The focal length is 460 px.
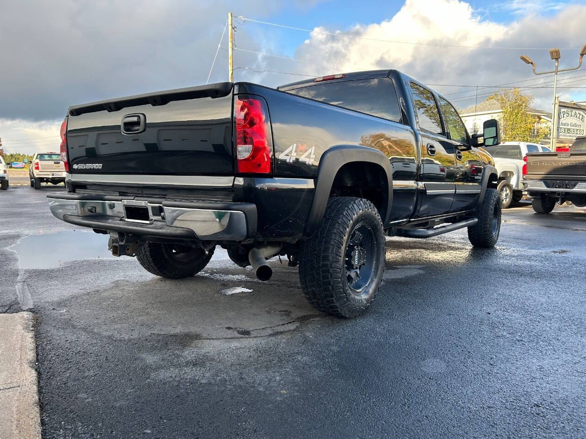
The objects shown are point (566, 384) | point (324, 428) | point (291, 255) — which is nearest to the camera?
point (324, 428)

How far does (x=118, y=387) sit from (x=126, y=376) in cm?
11

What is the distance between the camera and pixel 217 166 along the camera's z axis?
2718 millimetres

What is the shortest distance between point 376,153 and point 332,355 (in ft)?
5.36

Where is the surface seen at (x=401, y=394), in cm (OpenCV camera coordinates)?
(55, 88, 230)

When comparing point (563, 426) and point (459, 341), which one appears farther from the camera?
point (459, 341)

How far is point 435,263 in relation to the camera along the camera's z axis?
217 inches

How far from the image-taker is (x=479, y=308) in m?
3.71

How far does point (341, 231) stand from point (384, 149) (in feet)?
3.16

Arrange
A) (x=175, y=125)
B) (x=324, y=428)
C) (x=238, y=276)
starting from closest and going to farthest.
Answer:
(x=324, y=428) < (x=175, y=125) < (x=238, y=276)

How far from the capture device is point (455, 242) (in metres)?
7.17

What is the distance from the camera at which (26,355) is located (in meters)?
2.66

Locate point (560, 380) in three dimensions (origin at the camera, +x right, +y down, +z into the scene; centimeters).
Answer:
(145, 87, 247)

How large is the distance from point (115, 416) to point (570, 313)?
337 cm

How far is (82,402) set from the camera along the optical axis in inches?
85.8

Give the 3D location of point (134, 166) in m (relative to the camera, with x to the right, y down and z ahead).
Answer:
(-1.10, -0.37, 3.15)

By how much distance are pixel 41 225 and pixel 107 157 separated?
606cm

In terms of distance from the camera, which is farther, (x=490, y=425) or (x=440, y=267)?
(x=440, y=267)

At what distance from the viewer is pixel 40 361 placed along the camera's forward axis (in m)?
2.62

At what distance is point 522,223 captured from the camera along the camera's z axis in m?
9.40

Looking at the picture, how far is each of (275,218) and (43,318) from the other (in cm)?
194

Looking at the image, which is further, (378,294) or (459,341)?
(378,294)

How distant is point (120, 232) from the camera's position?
3196mm
